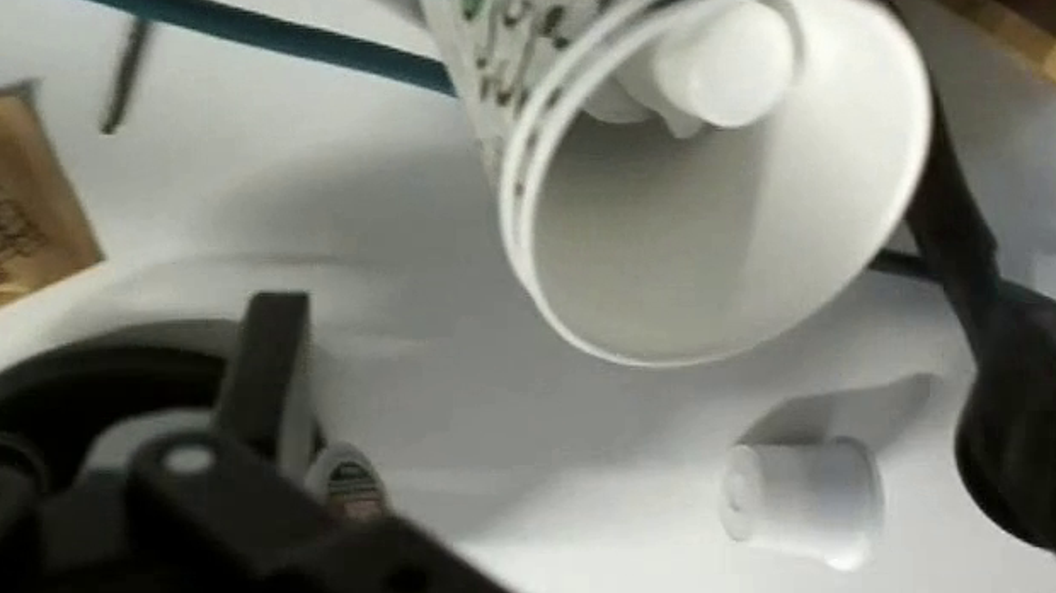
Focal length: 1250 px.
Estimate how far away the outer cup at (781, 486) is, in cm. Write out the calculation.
Actual size: about 5.8 cm
Edges: (726, 470), (881, 515)
Size in the image = sqrt((881 - 726)^2 + (515 - 470)^2) = 161 px
Distance = focal length * actual size / size in the image = 1250 * 5.8 / 161 = 45.0 cm
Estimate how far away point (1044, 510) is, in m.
0.14
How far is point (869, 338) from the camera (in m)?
0.47
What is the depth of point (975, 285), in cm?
42.8
